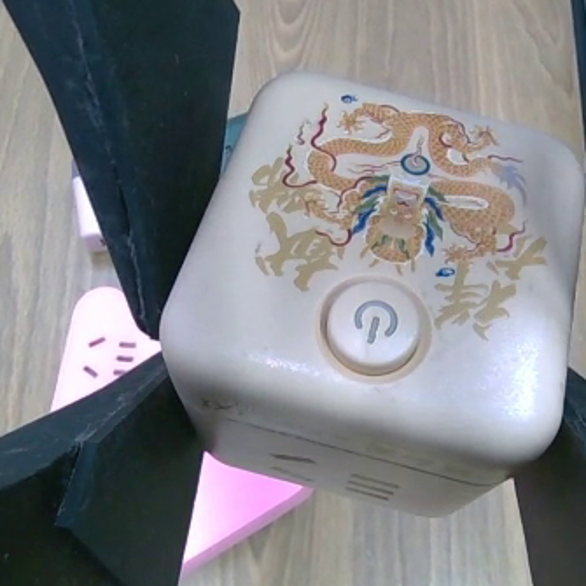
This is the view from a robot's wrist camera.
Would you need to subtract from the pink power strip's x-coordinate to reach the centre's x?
No

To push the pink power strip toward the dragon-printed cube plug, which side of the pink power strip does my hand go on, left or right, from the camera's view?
Left

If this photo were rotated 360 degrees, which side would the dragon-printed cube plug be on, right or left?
Right

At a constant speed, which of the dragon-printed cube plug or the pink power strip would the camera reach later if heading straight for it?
The pink power strip

